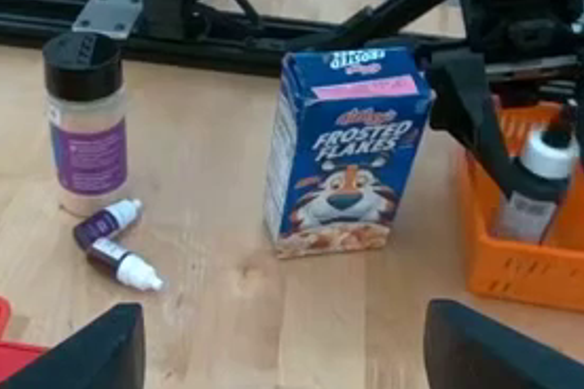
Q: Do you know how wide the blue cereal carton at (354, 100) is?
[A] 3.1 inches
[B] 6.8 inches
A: A
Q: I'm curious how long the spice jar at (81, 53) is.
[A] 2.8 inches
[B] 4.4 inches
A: B
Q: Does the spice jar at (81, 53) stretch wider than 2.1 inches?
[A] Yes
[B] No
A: B
